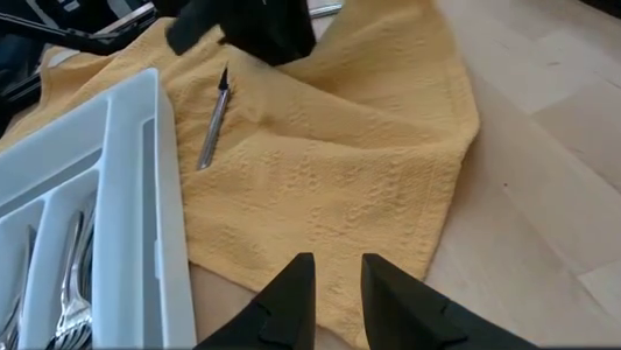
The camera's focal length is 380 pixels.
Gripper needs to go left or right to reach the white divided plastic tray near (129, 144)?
Left.

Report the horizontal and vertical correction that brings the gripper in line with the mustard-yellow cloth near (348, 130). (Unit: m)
Right 0.026 meters, up 0.008 meters.

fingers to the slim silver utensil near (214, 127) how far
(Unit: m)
0.304 meters.

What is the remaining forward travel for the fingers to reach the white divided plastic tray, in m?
0.301 meters.

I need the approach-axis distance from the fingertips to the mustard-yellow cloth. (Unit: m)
0.207 meters.

